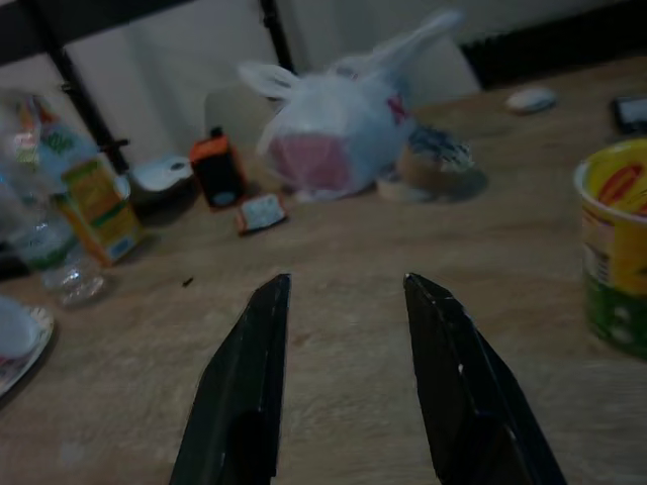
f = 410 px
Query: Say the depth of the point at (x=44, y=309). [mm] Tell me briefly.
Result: From the viewpoint of this photo, the point at (x=44, y=309) is 494 mm away.
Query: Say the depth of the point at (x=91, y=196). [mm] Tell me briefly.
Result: From the viewpoint of this photo, the point at (x=91, y=196) is 523 mm away.
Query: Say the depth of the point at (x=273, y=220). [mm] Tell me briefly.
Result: From the viewpoint of this photo, the point at (x=273, y=220) is 527 mm away.
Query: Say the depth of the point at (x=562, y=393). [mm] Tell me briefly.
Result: From the viewpoint of this photo, the point at (x=562, y=393) is 244 mm away.
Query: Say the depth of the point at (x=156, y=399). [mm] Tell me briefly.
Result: From the viewpoint of this photo, the point at (x=156, y=399) is 328 mm away.
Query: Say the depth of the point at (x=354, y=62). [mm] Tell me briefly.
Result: From the viewpoint of this photo, the point at (x=354, y=62) is 589 mm away.
